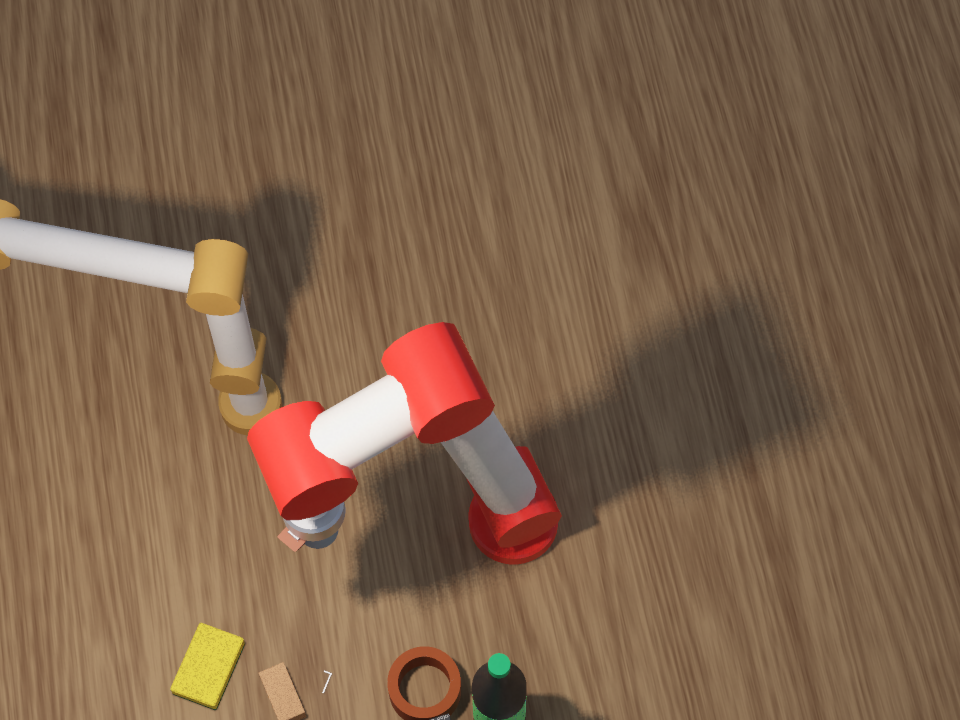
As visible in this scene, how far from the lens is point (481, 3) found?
3.56m

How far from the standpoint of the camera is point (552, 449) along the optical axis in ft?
10.59

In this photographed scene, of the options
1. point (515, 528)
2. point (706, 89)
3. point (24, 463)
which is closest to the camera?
point (515, 528)

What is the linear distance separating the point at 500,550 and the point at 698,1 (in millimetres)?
1050

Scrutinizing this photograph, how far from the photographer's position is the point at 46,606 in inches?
123.44

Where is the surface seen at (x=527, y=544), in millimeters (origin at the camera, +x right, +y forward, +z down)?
(71, 3130, 277)

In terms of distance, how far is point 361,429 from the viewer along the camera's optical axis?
2.55 metres

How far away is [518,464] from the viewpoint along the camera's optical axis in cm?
289.8

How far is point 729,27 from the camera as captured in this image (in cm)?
353.4

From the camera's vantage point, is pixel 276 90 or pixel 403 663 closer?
pixel 403 663

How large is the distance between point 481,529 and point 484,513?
0.09 metres

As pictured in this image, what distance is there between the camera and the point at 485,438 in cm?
270.7

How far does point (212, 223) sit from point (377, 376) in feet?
1.26

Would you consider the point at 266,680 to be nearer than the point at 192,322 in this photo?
Yes

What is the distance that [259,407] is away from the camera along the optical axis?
3.21 metres

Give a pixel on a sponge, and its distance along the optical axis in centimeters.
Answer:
(207, 666), 306.8 centimeters

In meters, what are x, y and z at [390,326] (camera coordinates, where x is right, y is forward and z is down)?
(-0.142, 3.316, -0.053)

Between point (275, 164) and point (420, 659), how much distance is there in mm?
884
